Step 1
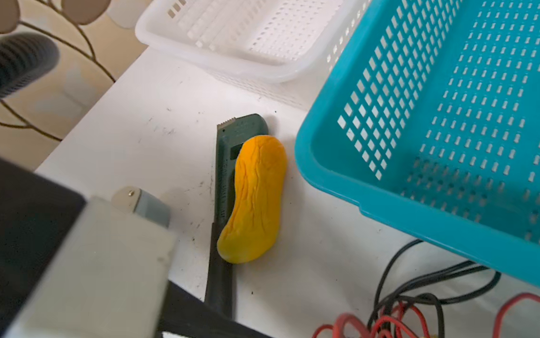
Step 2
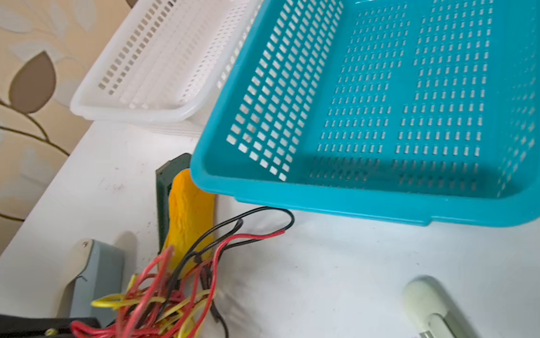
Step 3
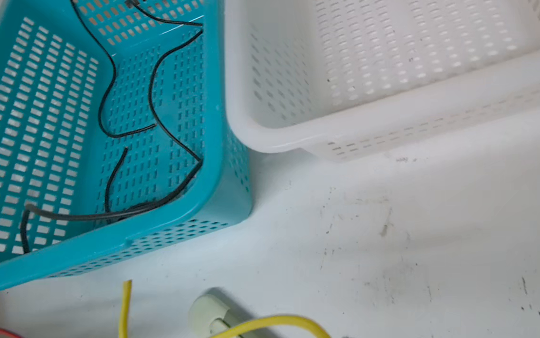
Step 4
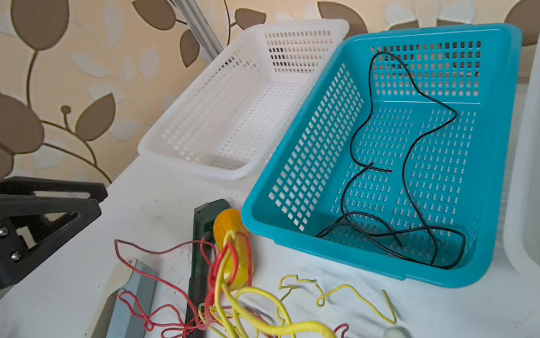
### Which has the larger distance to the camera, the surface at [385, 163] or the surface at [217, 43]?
The surface at [217, 43], by depth.

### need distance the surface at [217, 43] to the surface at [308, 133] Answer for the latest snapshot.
Around 57.8 centimetres, point to point.

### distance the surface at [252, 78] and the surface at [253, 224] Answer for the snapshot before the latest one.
About 12.2 centimetres, straight-line.

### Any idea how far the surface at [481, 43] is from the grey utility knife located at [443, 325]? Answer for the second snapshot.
~26.2 centimetres

